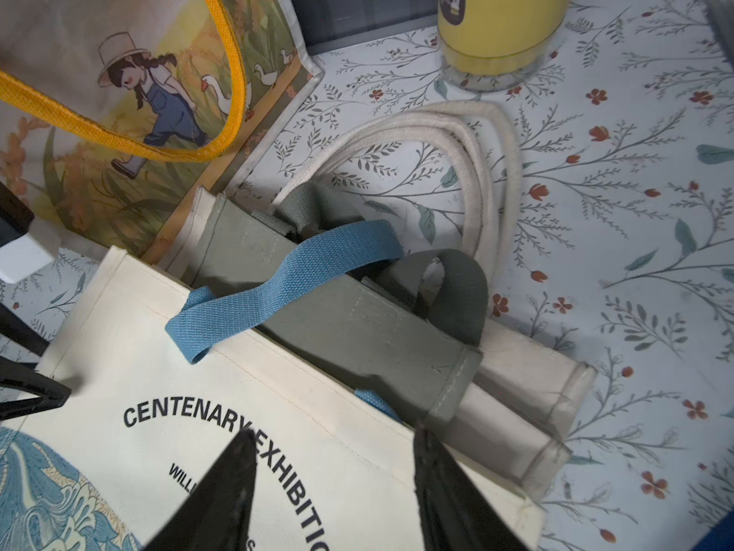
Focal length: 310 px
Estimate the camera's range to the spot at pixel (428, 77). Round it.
Approximately 0.36 m.
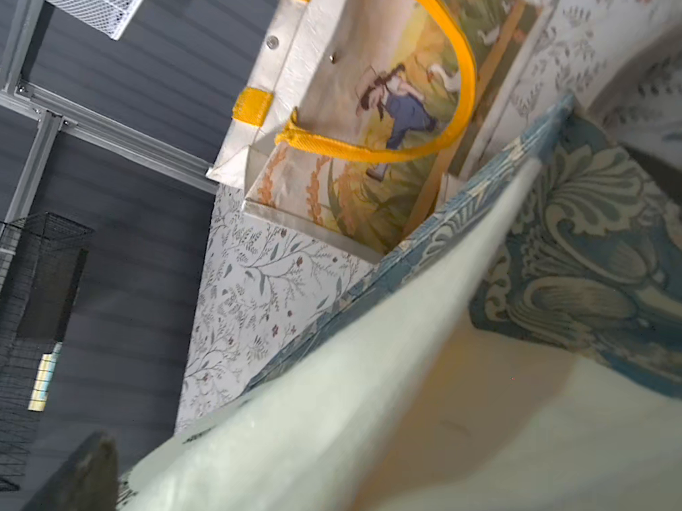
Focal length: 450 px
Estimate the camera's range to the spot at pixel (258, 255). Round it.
Approximately 0.80 m.
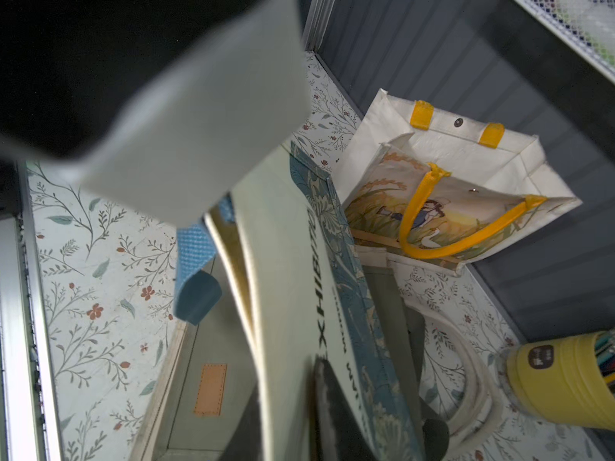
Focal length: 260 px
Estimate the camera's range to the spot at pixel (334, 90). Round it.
Approximately 0.74 m.
